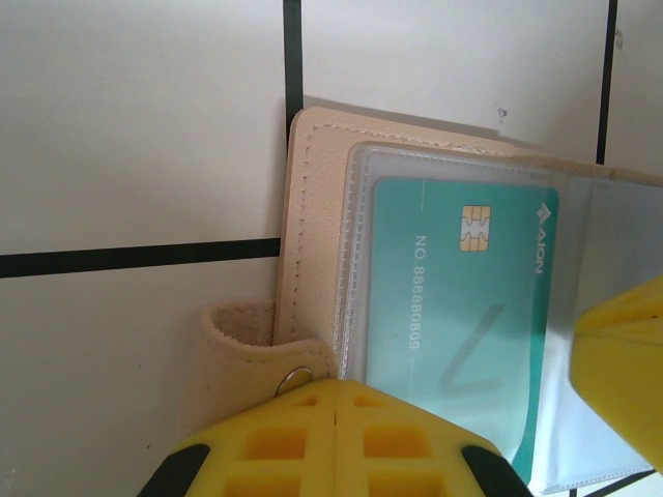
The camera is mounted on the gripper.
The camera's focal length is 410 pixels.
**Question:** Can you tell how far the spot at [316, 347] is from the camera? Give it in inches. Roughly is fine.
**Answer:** 3 inches

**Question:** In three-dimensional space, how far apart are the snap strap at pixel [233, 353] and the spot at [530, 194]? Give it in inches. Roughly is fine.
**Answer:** 3 inches

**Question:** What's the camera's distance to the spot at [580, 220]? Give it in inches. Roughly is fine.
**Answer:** 5 inches

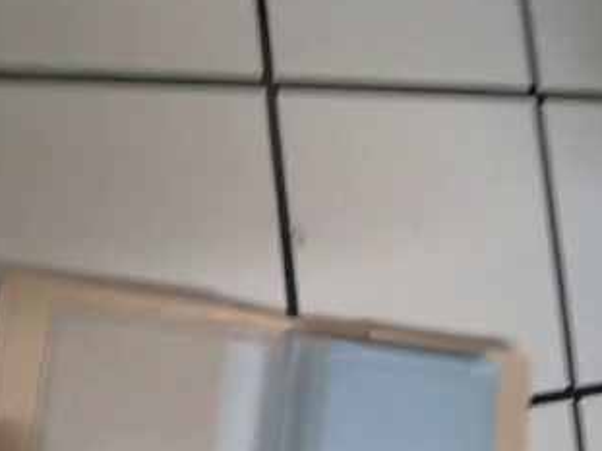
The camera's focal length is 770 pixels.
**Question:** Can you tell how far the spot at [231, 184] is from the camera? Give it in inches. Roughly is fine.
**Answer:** 8 inches

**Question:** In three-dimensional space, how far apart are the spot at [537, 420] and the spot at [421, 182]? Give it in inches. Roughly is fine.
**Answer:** 3 inches

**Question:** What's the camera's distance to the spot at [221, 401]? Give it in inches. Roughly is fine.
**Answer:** 8 inches

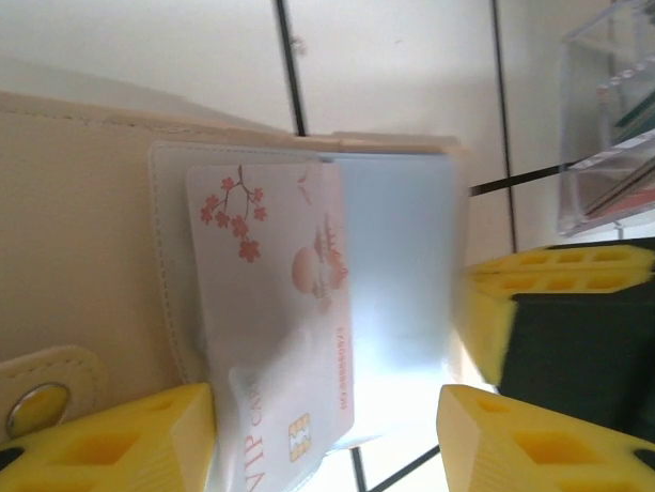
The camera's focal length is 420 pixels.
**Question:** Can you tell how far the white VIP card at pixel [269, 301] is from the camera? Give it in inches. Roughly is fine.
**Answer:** 4 inches

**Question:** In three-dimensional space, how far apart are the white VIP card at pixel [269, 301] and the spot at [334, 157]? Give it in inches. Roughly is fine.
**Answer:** 2 inches

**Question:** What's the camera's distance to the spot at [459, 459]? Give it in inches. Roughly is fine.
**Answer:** 3 inches

